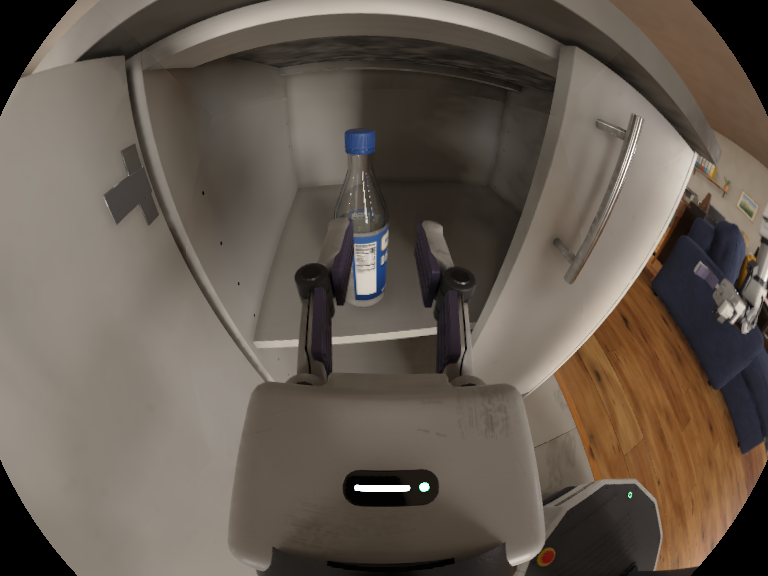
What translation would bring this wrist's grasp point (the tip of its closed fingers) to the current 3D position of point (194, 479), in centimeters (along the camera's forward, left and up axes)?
(-1.4, 15.4, -17.4)

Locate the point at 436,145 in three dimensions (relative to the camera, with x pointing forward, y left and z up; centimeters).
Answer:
(64.8, -15.3, 41.5)

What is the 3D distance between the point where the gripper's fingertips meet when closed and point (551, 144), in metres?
0.165

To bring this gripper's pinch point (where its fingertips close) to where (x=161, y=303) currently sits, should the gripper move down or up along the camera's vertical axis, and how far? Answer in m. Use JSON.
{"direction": "down", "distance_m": 0.031}

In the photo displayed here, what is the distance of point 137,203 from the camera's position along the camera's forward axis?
106 millimetres

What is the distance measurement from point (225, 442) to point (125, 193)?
9.34 inches

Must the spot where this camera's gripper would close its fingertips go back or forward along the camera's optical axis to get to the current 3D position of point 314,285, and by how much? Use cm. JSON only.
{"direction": "back", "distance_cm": 3.8}

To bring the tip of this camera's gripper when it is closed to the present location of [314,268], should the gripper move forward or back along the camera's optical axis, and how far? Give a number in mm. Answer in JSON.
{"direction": "back", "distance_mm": 32}

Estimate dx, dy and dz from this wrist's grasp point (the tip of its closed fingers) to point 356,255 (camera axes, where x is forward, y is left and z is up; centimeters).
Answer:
(16.1, 3.3, 1.9)

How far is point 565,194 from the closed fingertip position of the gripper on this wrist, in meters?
0.181

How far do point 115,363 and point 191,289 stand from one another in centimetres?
10.8

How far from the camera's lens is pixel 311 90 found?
49.1 cm

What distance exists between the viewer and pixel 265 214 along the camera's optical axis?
40.3 cm

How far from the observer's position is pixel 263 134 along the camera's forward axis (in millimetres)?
362

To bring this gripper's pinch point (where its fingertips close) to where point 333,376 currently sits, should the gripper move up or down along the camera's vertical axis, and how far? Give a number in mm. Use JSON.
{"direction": "down", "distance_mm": 43}

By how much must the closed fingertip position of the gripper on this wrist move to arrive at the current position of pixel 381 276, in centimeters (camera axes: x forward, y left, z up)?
(20.2, 0.4, -0.4)

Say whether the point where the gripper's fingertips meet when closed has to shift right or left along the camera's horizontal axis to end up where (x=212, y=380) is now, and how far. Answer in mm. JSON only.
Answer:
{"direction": "left", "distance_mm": 167}

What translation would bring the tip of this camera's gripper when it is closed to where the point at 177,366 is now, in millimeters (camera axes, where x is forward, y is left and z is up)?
(12, 164, -82)

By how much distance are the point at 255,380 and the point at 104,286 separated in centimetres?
25.6

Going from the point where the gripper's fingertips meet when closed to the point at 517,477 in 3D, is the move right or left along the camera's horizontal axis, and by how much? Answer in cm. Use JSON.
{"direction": "right", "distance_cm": 2.8}
